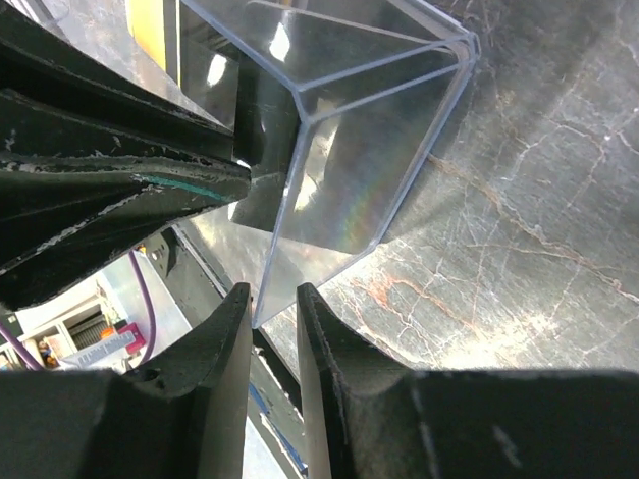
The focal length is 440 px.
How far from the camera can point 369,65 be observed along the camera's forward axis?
0.388ft

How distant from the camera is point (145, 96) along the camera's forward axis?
11.4cm

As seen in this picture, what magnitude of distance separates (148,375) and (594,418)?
6.0 centimetres

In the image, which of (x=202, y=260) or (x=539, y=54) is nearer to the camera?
(x=539, y=54)

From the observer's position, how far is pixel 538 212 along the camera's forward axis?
0.412 feet

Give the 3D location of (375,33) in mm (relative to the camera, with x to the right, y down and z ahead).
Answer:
(15, -58, 125)

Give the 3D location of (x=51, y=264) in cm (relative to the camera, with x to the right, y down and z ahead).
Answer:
(-7.7, 0.7, 11.9)

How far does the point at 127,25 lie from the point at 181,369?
0.26 m

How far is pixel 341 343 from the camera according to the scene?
0.09 m

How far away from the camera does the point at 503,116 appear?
0.12 m

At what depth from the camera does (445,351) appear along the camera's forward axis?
0.18 metres

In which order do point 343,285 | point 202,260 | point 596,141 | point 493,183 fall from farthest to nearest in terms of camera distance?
point 202,260 > point 343,285 > point 493,183 > point 596,141

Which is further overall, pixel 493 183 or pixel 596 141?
pixel 493 183

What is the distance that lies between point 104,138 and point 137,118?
0.060 feet

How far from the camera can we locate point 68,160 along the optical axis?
0.284 feet

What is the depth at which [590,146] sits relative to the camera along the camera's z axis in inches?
4.30

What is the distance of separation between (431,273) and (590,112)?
7.5cm

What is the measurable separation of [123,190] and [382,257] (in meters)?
0.11

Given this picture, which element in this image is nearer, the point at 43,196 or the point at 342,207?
the point at 43,196

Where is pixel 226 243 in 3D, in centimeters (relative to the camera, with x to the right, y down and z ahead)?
(-6.4, 0.2, 29.7)

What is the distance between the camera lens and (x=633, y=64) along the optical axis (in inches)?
3.81

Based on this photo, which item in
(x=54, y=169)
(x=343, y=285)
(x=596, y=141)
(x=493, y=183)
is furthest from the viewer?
(x=343, y=285)

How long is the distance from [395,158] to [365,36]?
0.124 ft
